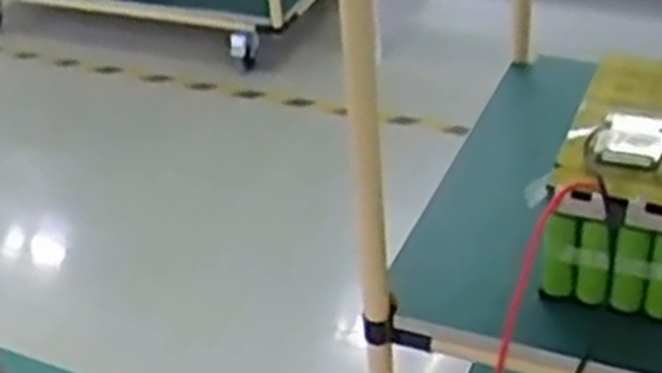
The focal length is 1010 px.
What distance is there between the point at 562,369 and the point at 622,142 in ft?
0.771

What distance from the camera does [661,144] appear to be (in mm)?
1012

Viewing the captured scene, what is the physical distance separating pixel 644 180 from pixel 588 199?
0.187ft

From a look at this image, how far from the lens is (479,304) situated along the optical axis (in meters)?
1.255

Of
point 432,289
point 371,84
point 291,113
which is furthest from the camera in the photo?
point 291,113

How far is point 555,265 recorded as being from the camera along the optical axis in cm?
102.4

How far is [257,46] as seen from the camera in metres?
2.828

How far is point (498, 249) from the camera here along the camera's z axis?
1251 millimetres

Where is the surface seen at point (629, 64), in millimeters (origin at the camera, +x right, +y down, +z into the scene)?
(340, -139, 1155)

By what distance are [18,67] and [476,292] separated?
196.0 centimetres

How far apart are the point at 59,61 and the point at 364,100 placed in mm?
2115

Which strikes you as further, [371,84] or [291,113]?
[291,113]

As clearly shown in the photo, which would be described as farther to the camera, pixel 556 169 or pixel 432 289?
pixel 432 289

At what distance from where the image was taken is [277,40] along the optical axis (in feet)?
9.218

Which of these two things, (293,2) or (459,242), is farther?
(293,2)

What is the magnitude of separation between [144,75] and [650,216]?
207.6 centimetres

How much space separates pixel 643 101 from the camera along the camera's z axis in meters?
1.181

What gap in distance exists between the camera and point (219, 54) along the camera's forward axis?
9.311 ft

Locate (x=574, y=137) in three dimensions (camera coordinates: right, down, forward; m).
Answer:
(0.249, -0.050, 1.034)

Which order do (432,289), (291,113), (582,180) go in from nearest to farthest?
1. (582,180)
2. (432,289)
3. (291,113)

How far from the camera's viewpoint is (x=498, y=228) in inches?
49.71

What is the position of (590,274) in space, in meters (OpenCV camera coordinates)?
(0.262, 0.088, 1.016)

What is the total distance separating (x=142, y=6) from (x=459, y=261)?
182.4 cm
